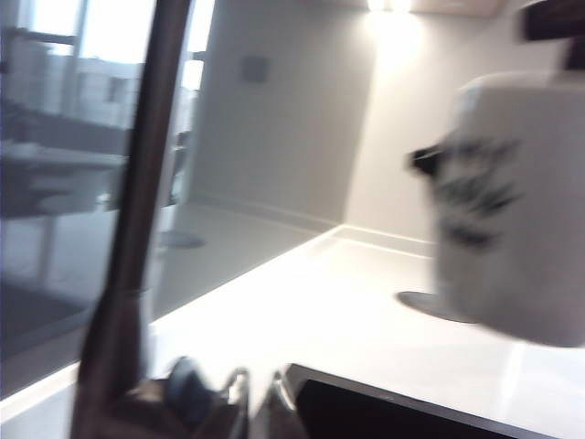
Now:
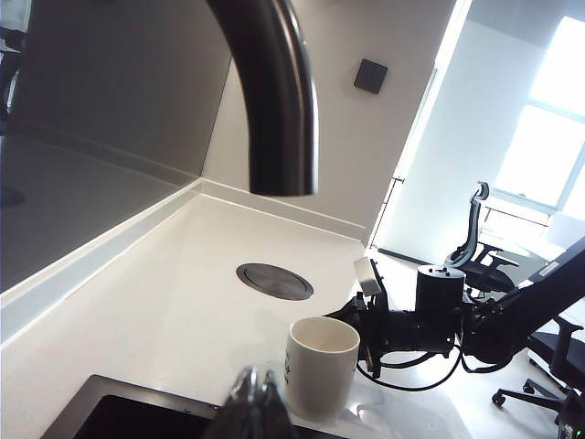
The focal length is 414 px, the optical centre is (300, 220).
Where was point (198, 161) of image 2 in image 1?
[338, 210]
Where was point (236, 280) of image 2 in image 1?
[397, 304]
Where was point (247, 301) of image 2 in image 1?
[414, 320]
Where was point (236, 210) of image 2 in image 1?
[379, 253]
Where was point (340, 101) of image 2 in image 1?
hidden
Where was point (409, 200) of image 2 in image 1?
hidden
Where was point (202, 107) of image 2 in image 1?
[342, 155]
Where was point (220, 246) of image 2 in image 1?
[373, 278]
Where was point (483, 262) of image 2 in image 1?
out of view
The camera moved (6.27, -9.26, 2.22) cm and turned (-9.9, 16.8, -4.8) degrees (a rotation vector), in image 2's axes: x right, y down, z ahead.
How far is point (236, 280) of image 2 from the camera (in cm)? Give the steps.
In image 1: (397, 304)
Lens distortion: small
With the camera's turn undone = (397, 304) rotated by (9.9, -16.8, 4.8) degrees = (269, 232)
Parallax in y = 232 - 280 = -48 px
Pixels from centre = 232 - 220 = 12 px
Depth = (focal length * move down - pixels from centre * move ahead) / parallax = (414 * (-9.26) - 12 * 2.22) / (-48) = (-3833.64 - 26.64) / (-48) = -3860.28 / (-48) = 80.4 cm
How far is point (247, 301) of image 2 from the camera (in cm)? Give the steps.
In image 1: (414, 320)
Lens distortion: small
With the camera's turn undone = (414, 320) rotated by (9.9, -16.8, 4.8) degrees = (283, 248)
Parallax in y = 248 - 301 = -53 px
Pixels from centre = 248 - 220 = 28 px
Depth = (focal length * move down - pixels from centre * move ahead) / parallax = (414 * (-9.26) - 28 * 2.22) / (-53) = (-3833.64 - 62.16) / (-53) = -3895.8 / (-53) = 73.5 cm
